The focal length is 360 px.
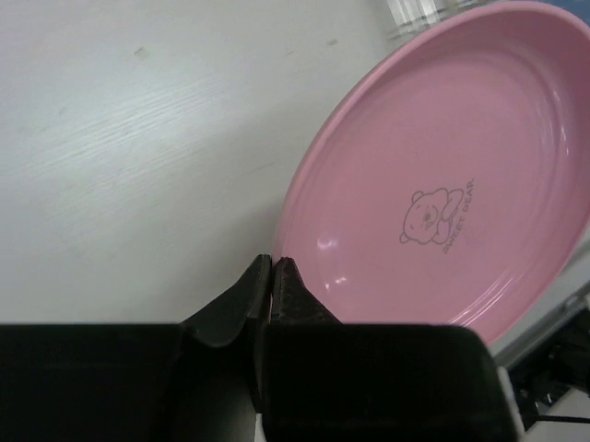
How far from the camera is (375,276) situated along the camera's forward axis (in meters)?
0.20

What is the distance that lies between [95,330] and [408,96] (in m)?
0.16

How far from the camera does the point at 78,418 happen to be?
0.03 metres

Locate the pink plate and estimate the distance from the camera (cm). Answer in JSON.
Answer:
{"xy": [442, 184], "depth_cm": 18.5}

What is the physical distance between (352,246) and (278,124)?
246 millimetres

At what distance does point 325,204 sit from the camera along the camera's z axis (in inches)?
6.55

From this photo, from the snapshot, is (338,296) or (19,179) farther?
(19,179)

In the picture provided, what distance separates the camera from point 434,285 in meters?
0.22

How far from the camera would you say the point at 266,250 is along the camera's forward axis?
15.55 inches

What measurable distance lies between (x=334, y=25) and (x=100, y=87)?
260 mm

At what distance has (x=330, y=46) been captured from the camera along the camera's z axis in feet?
1.35

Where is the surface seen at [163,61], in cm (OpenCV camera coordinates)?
(-12.1, -15.9, 34.9)

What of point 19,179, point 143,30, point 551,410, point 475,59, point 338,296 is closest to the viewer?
point 475,59

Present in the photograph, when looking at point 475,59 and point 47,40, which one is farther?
point 47,40

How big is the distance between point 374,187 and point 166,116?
0.841 ft

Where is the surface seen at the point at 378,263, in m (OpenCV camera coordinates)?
(0.048, 0.021, 0.193)

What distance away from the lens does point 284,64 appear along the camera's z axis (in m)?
0.39

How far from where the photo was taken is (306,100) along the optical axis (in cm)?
40.4
